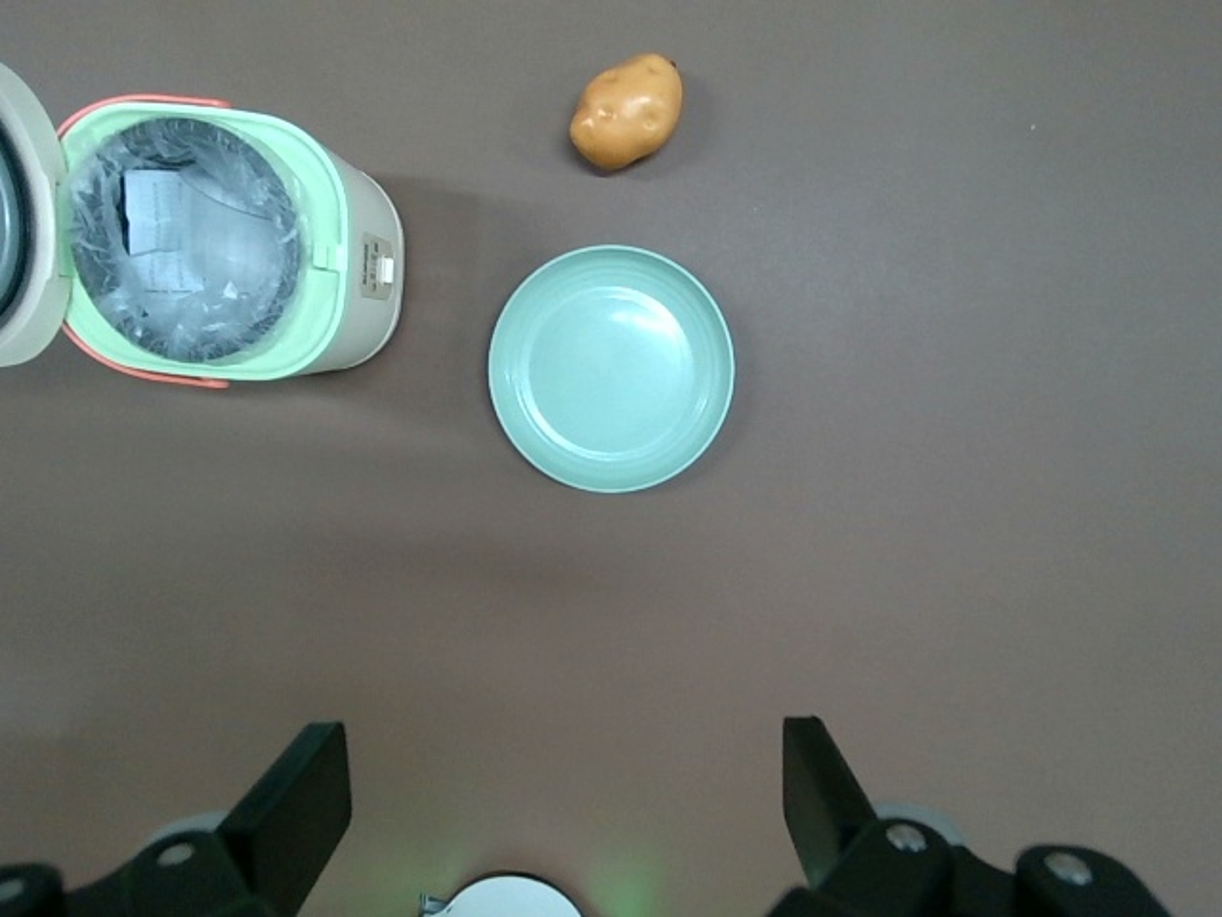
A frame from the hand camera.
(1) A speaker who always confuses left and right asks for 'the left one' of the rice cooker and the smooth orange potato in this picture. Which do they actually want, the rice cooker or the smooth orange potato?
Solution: The smooth orange potato.
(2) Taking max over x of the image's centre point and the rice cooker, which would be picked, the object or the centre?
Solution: The centre.
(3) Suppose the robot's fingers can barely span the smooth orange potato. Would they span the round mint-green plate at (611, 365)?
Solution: No.
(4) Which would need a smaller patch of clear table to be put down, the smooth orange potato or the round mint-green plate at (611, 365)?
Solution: The smooth orange potato.
